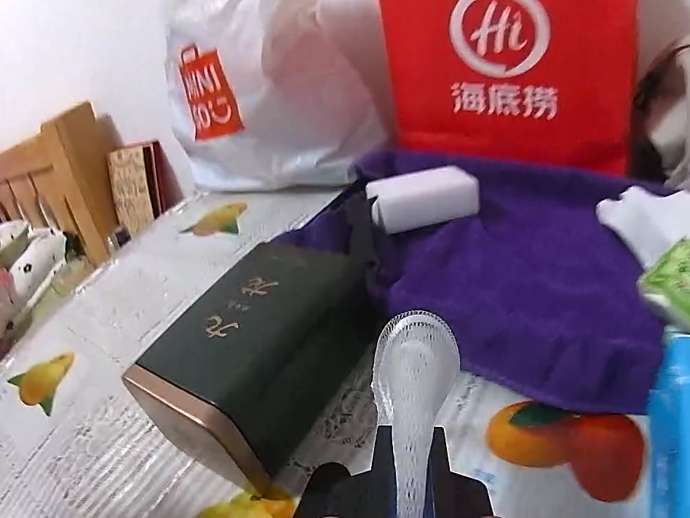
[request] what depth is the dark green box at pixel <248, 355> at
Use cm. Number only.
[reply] 19.0
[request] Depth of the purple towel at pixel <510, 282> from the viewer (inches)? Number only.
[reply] 11.7
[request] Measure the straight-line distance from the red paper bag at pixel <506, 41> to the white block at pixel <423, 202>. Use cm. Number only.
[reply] 16.2
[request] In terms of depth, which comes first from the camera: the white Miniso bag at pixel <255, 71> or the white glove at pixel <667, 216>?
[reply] white glove
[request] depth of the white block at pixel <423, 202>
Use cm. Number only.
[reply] 33.6
